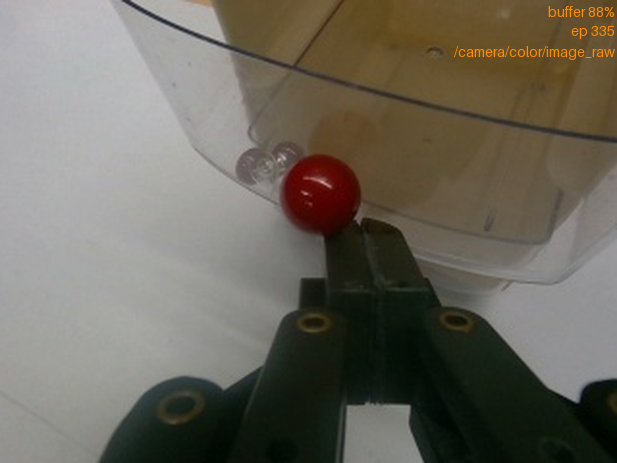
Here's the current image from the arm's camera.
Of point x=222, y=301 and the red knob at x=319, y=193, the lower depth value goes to the red knob at x=319, y=193.
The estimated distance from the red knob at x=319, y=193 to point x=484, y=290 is 15.0 centimeters.
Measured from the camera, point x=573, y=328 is 20.3 centimeters away.
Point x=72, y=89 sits 31.6 centimeters from the camera.
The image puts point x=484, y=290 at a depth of 21.6 centimeters.
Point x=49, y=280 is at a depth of 24.4 centimeters.
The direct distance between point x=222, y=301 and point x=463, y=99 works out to 18.5 centimeters.
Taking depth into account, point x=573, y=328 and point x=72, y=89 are 36.3 centimeters apart.
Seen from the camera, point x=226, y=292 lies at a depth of 23.0 centimeters.
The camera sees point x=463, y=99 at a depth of 25.0 centimeters.
